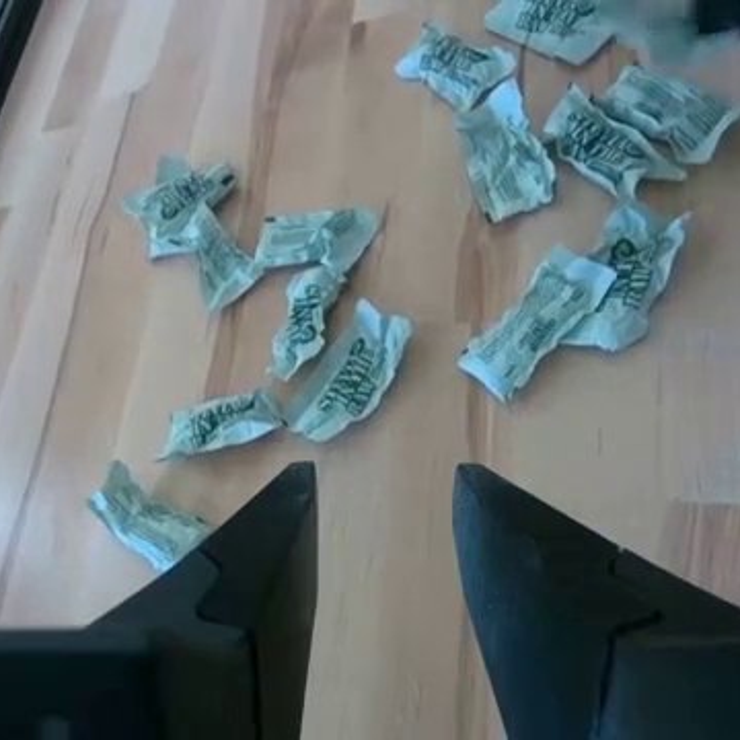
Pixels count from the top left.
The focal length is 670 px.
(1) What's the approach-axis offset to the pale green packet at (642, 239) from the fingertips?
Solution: 5.1 inches.
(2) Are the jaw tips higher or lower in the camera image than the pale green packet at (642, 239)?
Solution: Lower.
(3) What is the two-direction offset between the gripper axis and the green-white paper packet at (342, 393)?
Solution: 0.2 inches to the left and 1.5 inches down.
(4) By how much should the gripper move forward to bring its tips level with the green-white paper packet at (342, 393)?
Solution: 5.4 inches.
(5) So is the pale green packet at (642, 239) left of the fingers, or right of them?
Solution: Right.
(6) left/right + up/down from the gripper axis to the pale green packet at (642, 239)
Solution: 3.8 inches to the right and 0.9 inches up.
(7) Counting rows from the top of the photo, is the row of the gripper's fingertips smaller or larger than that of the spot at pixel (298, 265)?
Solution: Larger.
